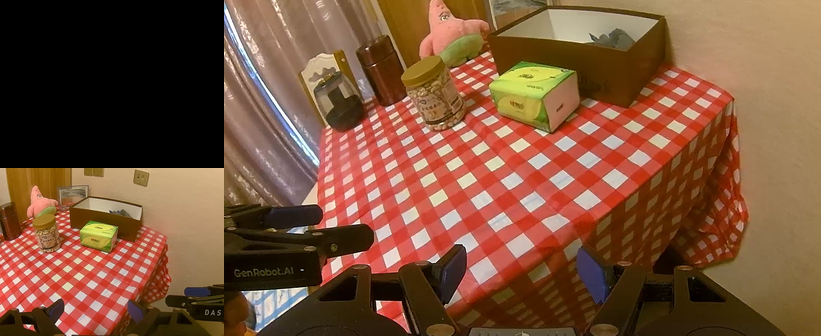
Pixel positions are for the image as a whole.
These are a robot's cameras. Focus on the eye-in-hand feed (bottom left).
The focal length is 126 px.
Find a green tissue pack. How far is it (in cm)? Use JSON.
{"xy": [99, 236], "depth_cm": 45.7}
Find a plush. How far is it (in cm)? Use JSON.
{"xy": [39, 202], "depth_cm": 60.9}
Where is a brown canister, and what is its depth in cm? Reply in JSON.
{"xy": [9, 221], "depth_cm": 49.3}
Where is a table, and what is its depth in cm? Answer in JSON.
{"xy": [82, 282], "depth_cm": 40.6}
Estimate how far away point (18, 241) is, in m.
0.551
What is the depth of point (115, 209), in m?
0.715
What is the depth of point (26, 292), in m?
0.360
